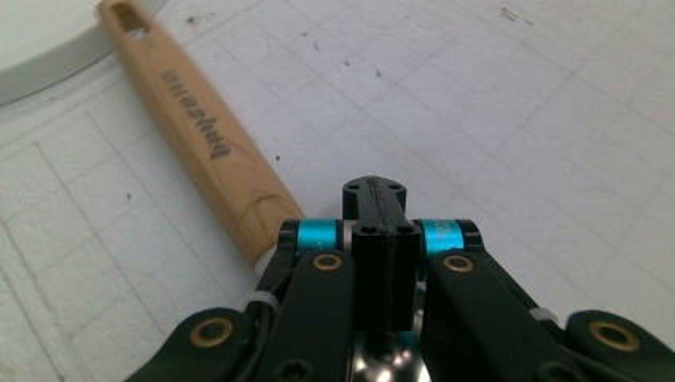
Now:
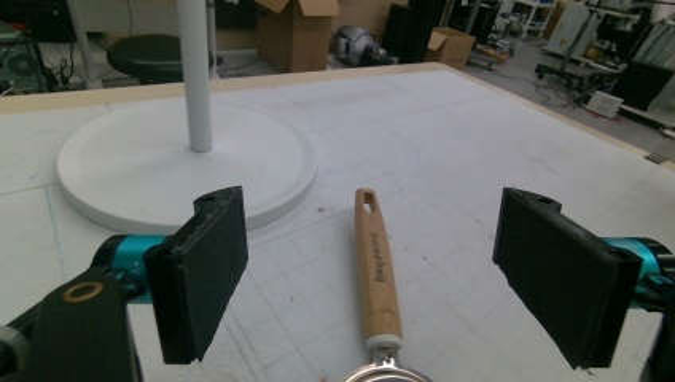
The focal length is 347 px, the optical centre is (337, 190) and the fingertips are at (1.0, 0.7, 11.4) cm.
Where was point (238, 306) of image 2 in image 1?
[26, 230]
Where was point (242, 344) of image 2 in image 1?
[30, 300]
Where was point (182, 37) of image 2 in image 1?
out of view
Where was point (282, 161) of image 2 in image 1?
out of view
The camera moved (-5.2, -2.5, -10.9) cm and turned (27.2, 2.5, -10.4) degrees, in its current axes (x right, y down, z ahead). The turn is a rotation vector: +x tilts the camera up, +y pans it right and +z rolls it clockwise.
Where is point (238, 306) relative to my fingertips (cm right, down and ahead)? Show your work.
Match in image 1: (26, 230)
Lens distortion: small
With the camera's turn undone = (26, 230) rotated by (-27.2, -2.5, 10.4) degrees = (-71, 350)
Disparity in x = -71 - 238 = -309 px
Pixels from centre = -71 - 337 = -408 px
Depth = (focal length * move right - pixels from centre * move ahead) / disparity = (347 * (-5.2) - (-408) * (-10.9)) / (-309) = (-1804.4 - 4447.2) / (-309) = -6251.6 / (-309) = 20.2 cm
Right of the camera = (x - centre x) * depth / focal length = (238 - 337) * 20.2 / 347 = -5.8 cm
Down from the camera = (y - centre y) * depth / focal length = (306 - 190) * 20.2 / 347 = 6.8 cm
Offset = (right, down, depth) - fingertips = (-5.8, 6.8, 20.2) - (1.0, 0.7, 11.4) = (-6.8, 6.1, 8.8) cm
Would the fingertips close on that exact spot? no
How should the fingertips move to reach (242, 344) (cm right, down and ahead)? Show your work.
Match in image 1: (30, 300)
Lens distortion: small
With the camera's turn undone = (30, 300) rotated by (-27.2, -2.5, 10.4) degrees = (-132, 453)
Disparity in x = -132 - 242 = -374 px
Pixels from centre = -132 - 337 = -469 px
Depth = (focal length * move right - pixels from centre * move ahead) / disparity = (347 * (-5.2) - (-469) * (-10.9)) / (-374) = (-1804.4 - 5112.1) / (-374) = -6916.5 / (-374) = 18.5 cm
Right of the camera = (x - centre x) * depth / focal length = (242 - 337) * 18.5 / 347 = -5.1 cm
Down from the camera = (y - centre y) * depth / focal length = (344 - 190) * 18.5 / 347 = 8.2 cm
Offset = (right, down, depth) - fingertips = (-5.1, 8.2, 18.5) - (1.0, 0.7, 11.4) = (-6.1, 7.5, 7.1) cm
Would the fingertips close on that exact spot? no
